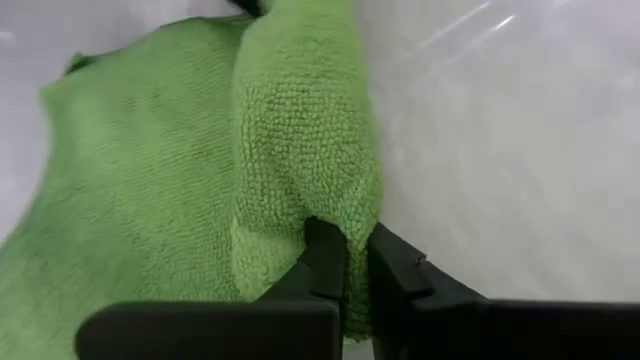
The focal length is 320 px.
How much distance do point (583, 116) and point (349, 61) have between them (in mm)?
91

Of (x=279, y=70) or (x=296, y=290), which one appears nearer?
(x=296, y=290)

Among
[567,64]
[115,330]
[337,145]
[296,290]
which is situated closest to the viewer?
[115,330]

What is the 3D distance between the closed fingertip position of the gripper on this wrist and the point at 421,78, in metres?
0.07

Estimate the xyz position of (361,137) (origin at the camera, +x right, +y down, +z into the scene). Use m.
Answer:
(0.012, -0.014, 0.099)

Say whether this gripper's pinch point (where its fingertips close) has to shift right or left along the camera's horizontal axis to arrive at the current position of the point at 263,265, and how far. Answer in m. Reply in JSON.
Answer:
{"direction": "left", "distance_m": 0.028}

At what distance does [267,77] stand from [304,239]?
5.1 centimetres

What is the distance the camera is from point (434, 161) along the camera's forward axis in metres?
0.13

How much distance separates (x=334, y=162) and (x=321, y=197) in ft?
0.04

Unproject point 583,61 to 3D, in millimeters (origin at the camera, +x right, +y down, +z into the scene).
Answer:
(100, -47, 123)

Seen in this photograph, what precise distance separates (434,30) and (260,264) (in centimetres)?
11.5

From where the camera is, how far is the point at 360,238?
9.2 centimetres

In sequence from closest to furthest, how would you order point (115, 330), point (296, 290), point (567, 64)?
point (115, 330) → point (296, 290) → point (567, 64)

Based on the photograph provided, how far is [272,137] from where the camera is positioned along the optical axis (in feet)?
0.33

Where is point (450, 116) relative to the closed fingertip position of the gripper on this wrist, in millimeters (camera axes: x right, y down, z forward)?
(41, -46, 19)

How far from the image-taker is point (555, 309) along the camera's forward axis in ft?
0.11

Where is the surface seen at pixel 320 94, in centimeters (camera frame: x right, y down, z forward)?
(-0.1, -2.7, 10.0)

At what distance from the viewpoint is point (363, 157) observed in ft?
0.32

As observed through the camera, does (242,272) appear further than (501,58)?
No

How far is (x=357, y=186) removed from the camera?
0.315 ft

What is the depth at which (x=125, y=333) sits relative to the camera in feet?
0.12

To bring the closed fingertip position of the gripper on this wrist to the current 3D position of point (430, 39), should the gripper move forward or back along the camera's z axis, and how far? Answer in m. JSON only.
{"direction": "forward", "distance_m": 0.025}

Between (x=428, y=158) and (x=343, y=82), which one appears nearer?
(x=343, y=82)

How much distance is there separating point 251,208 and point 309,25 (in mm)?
62

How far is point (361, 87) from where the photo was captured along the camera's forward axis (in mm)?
105

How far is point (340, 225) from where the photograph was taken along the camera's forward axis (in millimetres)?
95
